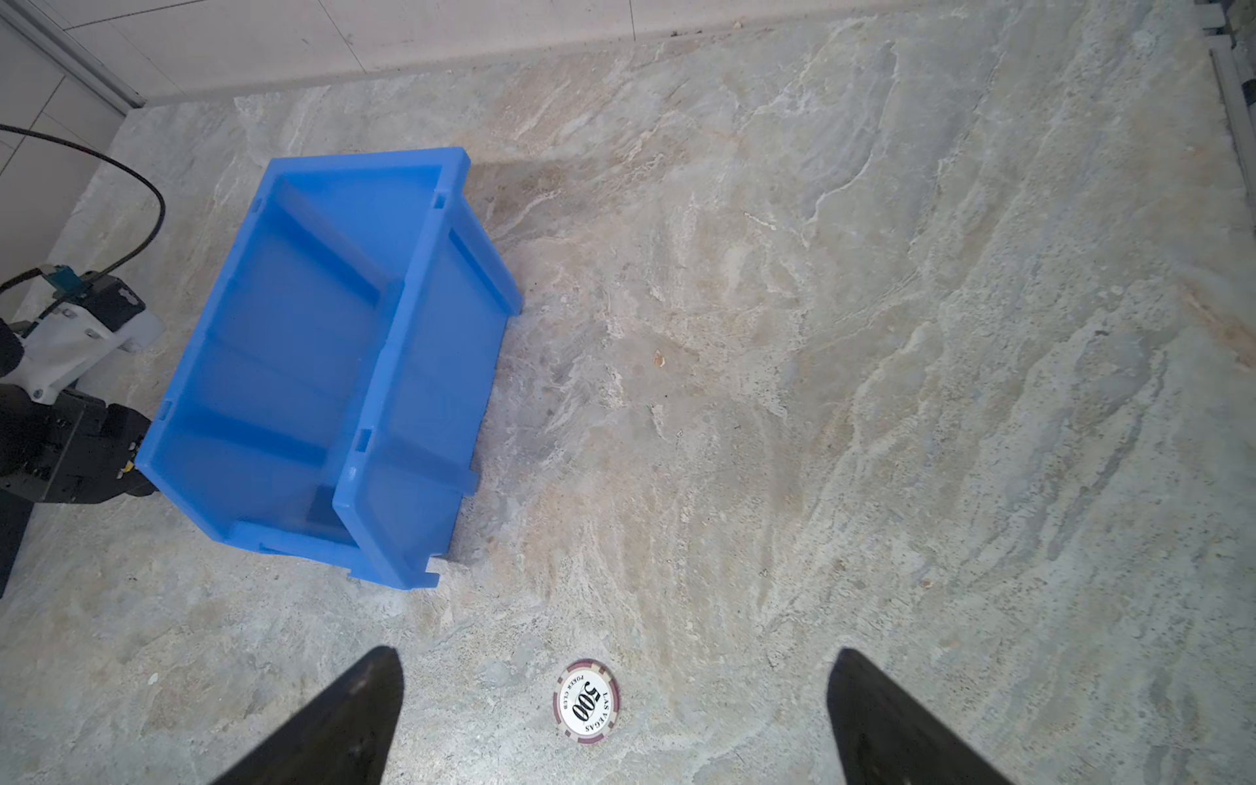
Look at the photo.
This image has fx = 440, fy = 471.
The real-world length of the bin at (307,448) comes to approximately 0.257 m.
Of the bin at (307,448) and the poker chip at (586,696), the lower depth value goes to the poker chip.
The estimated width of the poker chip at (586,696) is 0.040 m.
